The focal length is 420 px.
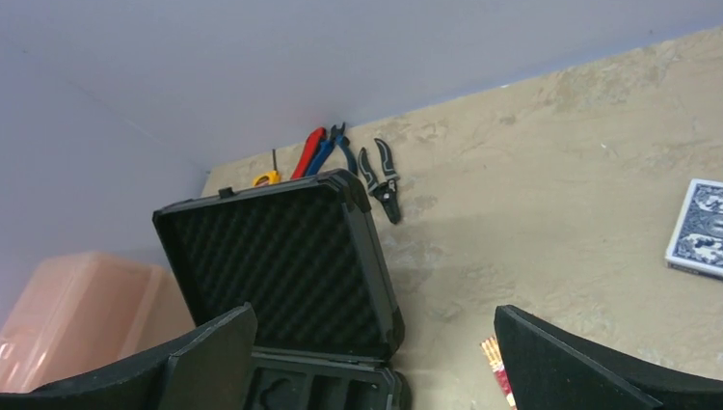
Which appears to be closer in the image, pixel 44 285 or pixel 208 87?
pixel 44 285

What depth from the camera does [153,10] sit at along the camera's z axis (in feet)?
2.105

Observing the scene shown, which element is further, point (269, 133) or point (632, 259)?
point (269, 133)

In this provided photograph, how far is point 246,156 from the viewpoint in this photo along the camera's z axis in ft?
3.103

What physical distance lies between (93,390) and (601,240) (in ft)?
1.555

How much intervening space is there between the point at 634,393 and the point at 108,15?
817 mm

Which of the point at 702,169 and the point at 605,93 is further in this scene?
the point at 605,93

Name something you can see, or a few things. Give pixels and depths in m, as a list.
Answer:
- table (562,191): 0.487 m

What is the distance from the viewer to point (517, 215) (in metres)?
0.505

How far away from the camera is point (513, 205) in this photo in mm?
514

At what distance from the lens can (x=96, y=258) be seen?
0.629 m

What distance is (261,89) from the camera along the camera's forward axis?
747 mm

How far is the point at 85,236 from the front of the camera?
0.805 metres

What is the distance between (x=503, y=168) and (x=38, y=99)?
0.817m

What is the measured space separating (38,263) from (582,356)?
0.894 meters

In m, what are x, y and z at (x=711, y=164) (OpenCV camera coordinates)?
(0.360, -0.042, 0.408)

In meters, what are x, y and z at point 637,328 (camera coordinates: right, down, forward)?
(0.261, 0.116, 0.378)

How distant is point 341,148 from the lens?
29.18 inches
